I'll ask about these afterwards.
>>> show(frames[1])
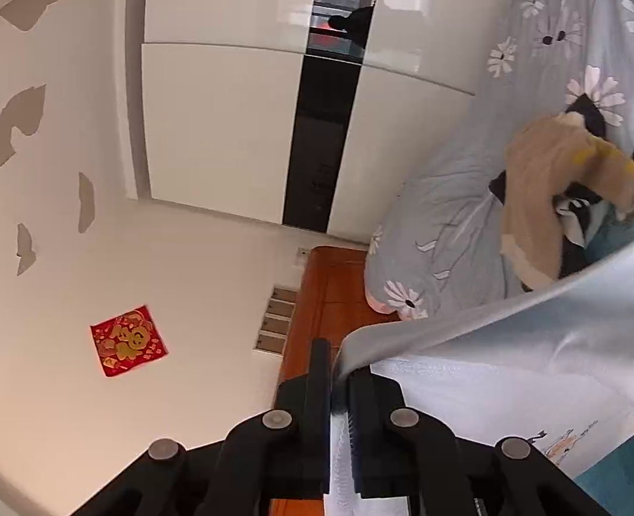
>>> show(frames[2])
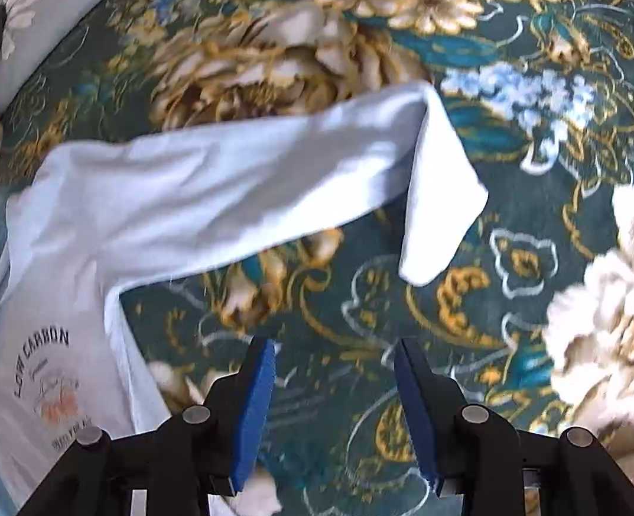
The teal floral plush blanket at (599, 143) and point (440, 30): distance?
They're about 17 cm apart.
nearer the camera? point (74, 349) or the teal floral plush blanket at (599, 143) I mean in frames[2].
Should be the teal floral plush blanket at (599, 143).
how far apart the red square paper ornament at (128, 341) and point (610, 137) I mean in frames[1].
Straight line: 177 cm.
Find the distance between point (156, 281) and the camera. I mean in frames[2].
27 cm or so.
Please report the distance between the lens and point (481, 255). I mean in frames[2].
24 cm.
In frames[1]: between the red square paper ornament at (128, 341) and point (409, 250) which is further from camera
It would be the red square paper ornament at (128, 341).
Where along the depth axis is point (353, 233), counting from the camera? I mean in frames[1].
211 cm or so.
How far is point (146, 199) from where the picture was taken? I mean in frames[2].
Close to 27 cm.
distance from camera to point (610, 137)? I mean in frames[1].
52 cm or so.
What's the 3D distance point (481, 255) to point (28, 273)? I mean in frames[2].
About 41 cm, straight-line.
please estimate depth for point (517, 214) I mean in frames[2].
It's about 24 cm away.
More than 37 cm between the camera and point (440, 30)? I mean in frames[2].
no
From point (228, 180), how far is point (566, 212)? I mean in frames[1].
Roughly 177 cm.
